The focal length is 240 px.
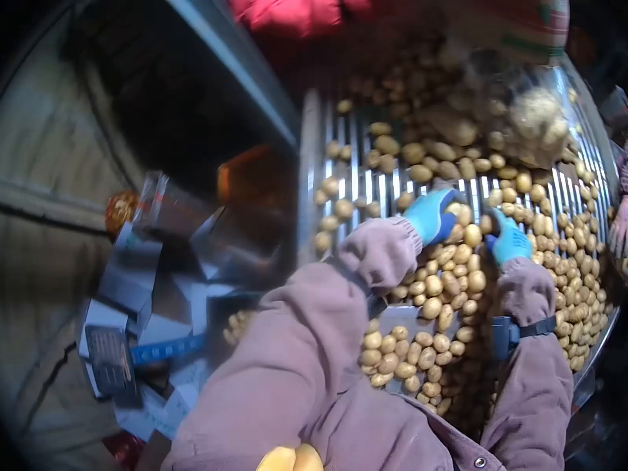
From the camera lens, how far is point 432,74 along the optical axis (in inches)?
15.63

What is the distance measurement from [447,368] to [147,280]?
4.230 ft

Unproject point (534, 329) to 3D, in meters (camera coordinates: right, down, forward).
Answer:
(0.322, 0.136, 0.220)

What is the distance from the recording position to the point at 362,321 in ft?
0.94

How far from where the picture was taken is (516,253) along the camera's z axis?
310mm

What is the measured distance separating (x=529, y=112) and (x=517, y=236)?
23.8 cm

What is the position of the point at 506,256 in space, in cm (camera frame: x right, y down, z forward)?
(33.3, 3.4, 31.8)

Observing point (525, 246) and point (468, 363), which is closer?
point (525, 246)

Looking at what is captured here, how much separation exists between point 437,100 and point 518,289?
1.348ft

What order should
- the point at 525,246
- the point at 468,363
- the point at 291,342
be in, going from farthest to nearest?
1. the point at 468,363
2. the point at 525,246
3. the point at 291,342

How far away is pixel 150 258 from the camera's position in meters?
1.07

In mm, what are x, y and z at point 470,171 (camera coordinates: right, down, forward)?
(338, -141, 430)

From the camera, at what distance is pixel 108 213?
109.1 centimetres

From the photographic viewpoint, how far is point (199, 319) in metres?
1.16

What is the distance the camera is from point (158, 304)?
3.542 feet

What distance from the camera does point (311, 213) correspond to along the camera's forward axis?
0.51 metres

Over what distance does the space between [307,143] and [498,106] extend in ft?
1.39

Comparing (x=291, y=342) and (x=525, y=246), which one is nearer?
(x=291, y=342)

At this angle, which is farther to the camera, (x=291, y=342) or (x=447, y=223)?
(x=447, y=223)

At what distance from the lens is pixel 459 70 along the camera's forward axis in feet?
1.11

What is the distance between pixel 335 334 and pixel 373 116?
0.51 meters

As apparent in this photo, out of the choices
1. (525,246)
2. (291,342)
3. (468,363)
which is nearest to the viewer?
(291,342)

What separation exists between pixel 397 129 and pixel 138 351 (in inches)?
41.10
